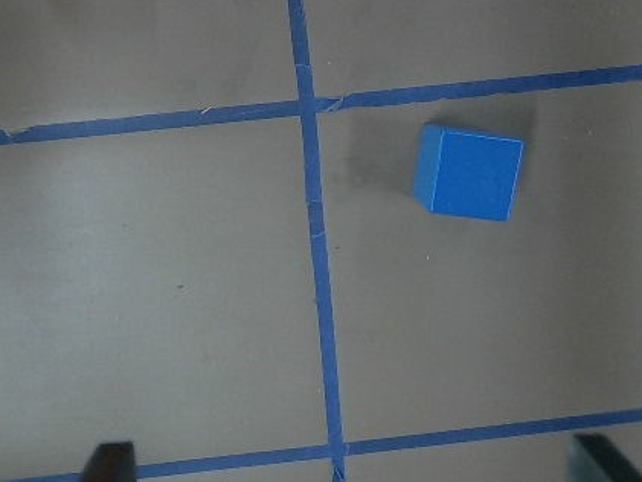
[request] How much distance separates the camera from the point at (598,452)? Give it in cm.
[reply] Roughly 13.8 centimetres from the viewpoint.
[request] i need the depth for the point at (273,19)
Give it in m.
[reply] It's roughly 0.431 metres from the lens.
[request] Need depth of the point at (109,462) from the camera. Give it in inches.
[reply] 5.4 inches or so.
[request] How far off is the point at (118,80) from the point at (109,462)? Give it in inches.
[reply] Approximately 13.3 inches.
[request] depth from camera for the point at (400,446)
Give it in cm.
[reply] 50.9 centimetres, roughly.
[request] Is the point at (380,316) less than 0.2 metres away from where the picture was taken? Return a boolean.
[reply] false
